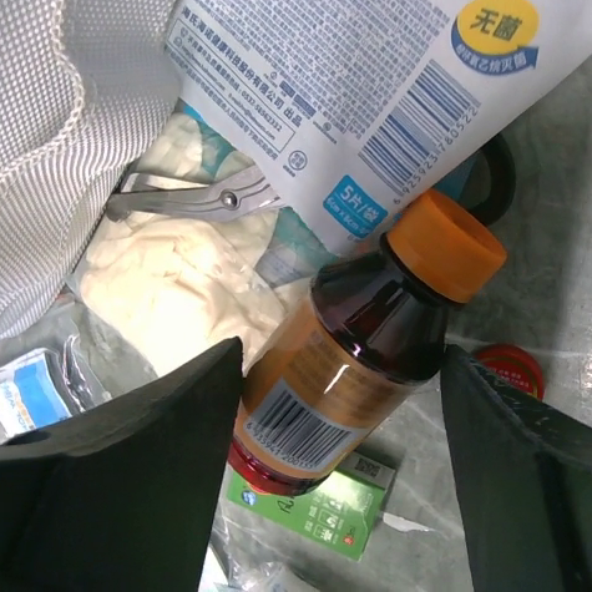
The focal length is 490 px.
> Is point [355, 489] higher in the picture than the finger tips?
no
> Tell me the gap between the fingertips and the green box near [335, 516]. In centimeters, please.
6.8 centimeters
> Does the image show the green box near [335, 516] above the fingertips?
no
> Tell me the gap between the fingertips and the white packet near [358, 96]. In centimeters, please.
7.3 centimeters
